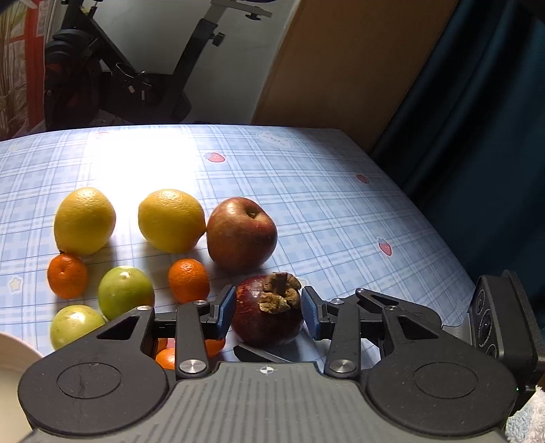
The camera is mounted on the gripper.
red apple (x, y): 242,233
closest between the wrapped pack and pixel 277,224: Not in view
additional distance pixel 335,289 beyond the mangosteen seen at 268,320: 10.9 centimeters
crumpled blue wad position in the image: Crumpled blue wad not visible
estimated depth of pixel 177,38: 84.3 centimeters
